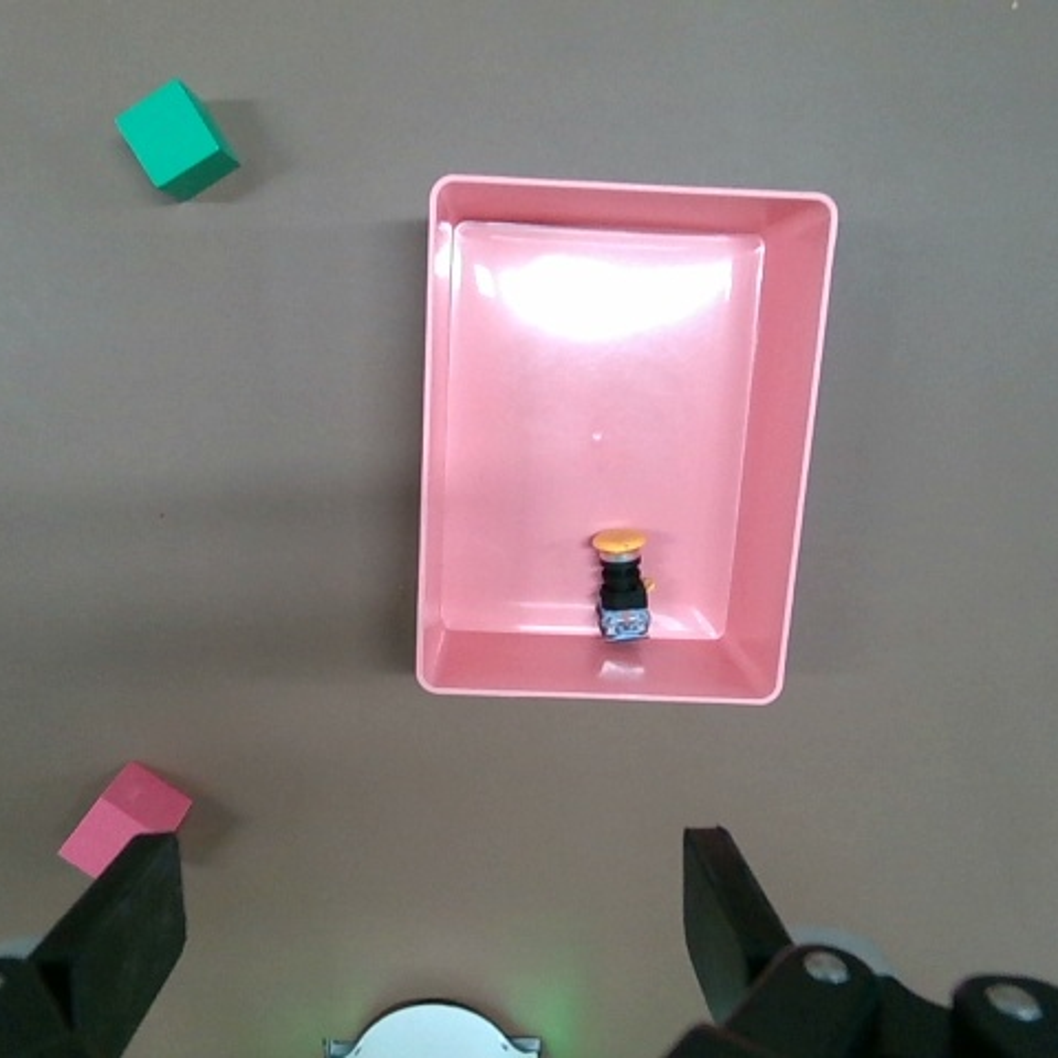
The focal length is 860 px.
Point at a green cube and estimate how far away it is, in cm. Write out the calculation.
Location: (184, 153)
Edges: (142, 164), (213, 119)
Size in pixels = √((213 - 142)² + (164 - 119)²) = 84 px
Actual size ≈ 5.3 cm
Depth = focal length · actual size / size in pixels = 860 · 5.3 / 84 = 54.3 cm
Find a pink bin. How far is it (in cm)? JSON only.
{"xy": [624, 336], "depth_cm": 61.1}
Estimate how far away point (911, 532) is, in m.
0.64
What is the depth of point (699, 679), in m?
0.59
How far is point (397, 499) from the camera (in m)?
0.63
